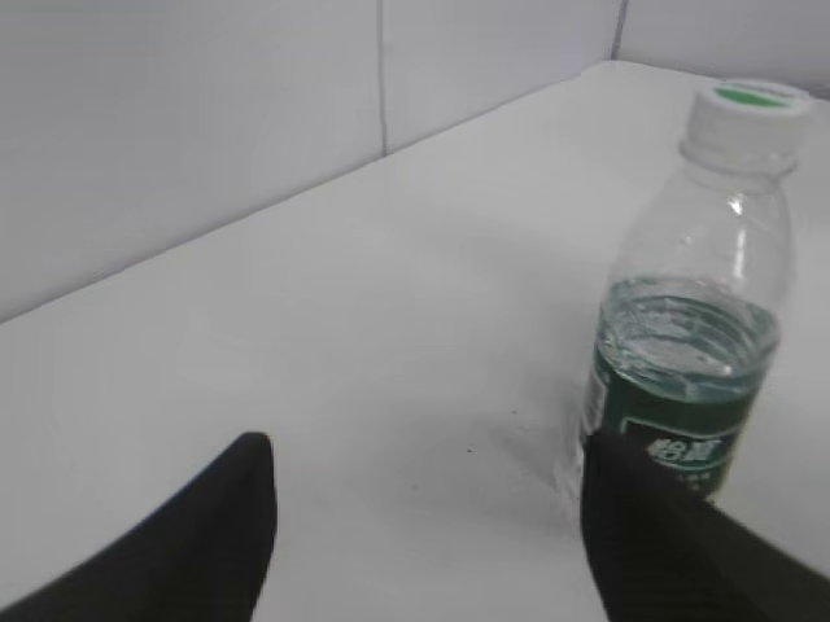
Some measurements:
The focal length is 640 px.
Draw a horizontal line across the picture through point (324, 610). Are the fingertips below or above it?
above

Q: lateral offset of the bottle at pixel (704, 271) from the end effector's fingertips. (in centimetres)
right 8.6 centimetres

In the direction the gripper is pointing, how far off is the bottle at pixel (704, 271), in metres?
0.087 metres

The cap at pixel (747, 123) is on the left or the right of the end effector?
right

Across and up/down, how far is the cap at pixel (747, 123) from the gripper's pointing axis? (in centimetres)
right 9.0 centimetres, up 5.5 centimetres

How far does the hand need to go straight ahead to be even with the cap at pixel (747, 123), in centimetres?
8.6 centimetres

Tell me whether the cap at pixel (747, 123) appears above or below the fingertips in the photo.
above

